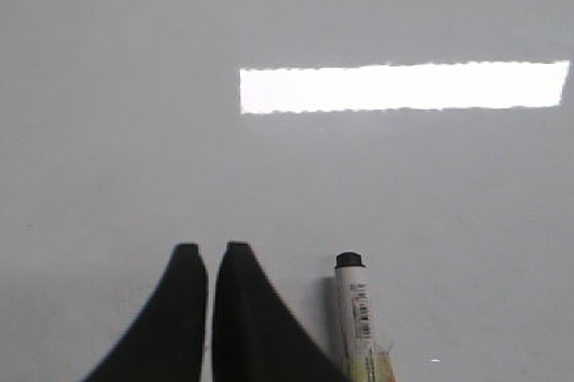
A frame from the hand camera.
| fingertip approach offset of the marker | 15.1 cm |
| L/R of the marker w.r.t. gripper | right |
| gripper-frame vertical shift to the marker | down 15.4 cm |
